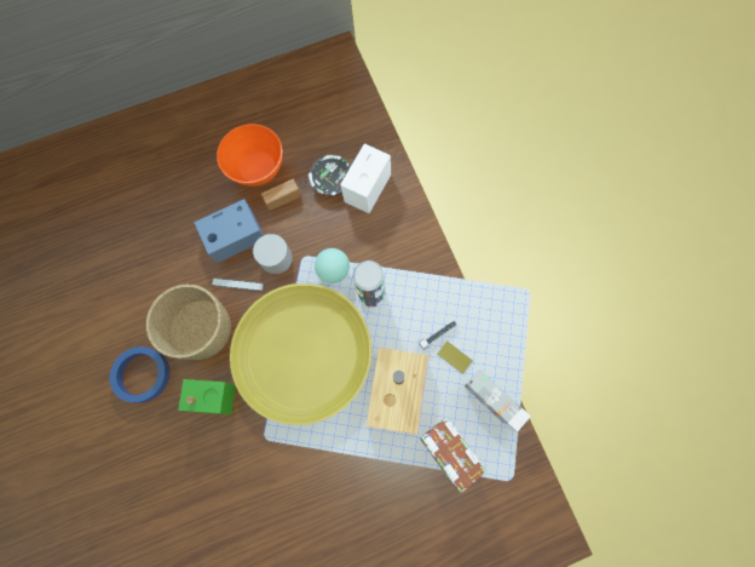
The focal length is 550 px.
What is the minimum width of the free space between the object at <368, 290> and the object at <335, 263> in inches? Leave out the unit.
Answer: 1.1
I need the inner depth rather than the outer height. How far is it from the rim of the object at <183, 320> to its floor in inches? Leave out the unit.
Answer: 3.1
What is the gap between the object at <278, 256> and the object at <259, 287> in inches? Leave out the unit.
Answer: 1.0
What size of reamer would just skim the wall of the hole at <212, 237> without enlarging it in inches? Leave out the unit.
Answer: 0.8
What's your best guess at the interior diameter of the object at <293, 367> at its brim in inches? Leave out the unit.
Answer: 9.8
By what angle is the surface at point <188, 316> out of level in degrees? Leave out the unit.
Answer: 0
